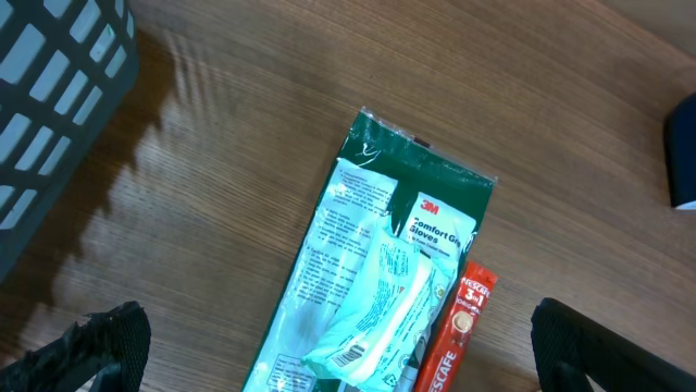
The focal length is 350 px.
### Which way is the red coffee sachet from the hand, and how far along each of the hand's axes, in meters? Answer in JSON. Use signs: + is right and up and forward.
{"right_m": 0.091, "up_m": -0.159, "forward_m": 0.142}

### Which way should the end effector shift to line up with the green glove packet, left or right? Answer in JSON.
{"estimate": "right"}

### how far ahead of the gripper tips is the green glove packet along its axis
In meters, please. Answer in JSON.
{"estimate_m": 0.137}

